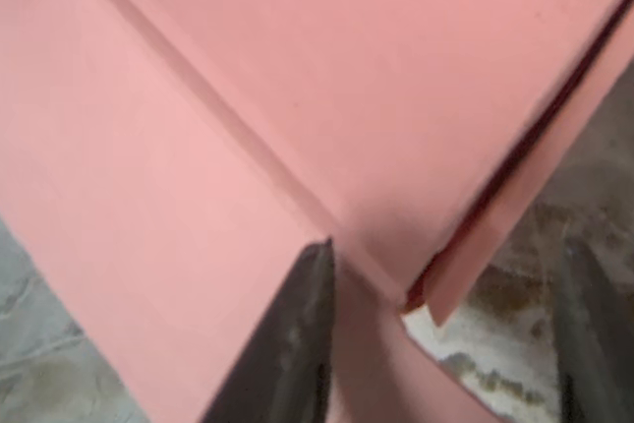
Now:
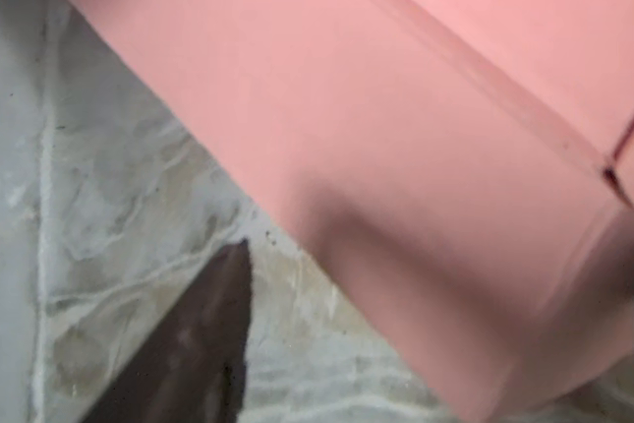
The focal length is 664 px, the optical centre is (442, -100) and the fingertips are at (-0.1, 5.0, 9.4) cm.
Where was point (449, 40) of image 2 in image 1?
[273, 163]
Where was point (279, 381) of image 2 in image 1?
out of view
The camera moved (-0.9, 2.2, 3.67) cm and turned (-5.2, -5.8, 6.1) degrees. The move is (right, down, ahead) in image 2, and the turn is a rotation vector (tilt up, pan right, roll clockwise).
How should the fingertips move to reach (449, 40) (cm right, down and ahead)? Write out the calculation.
In image 1: (273, 163)
Lens distortion: small, but non-square pixels can throw off triangulation
Depth ≈ 9.8 cm
Right of the camera ≈ 0.1 cm
Down from the camera ≈ 1.9 cm
Offset = (right, down, depth) − fingertips = (0.1, 1.9, 9.8) − (-0.1, 5.0, 9.4) = (0.2, -3.1, 0.4) cm
Between the fingers? no
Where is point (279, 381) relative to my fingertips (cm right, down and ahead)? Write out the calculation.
In image 1: out of view, so can't triangulate
Depth ≈ 13.6 cm
Right of the camera ≈ -3.3 cm
Down from the camera ≈ 9.2 cm
Offset = (right, down, depth) − fingertips = (-3.3, 9.2, 13.6) − (-0.1, 5.0, 9.4) = (-3.2, 4.2, 4.2) cm
Between the fingers? no
